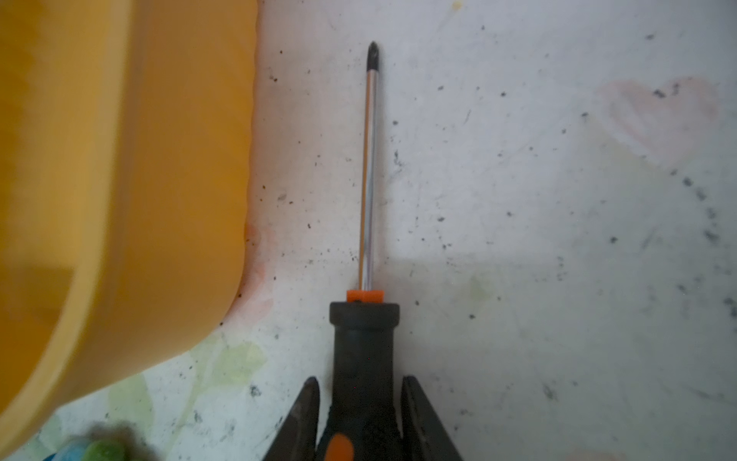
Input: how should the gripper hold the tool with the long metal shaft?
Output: grip it firmly by the handle
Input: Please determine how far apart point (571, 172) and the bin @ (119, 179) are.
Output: 140 millimetres
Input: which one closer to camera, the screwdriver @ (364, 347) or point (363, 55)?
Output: the screwdriver @ (364, 347)
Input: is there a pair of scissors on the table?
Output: no, there aren't any scissors
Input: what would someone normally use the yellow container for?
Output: holding or storing things
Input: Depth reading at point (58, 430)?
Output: 131 millimetres
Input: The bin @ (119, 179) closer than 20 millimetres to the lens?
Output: no
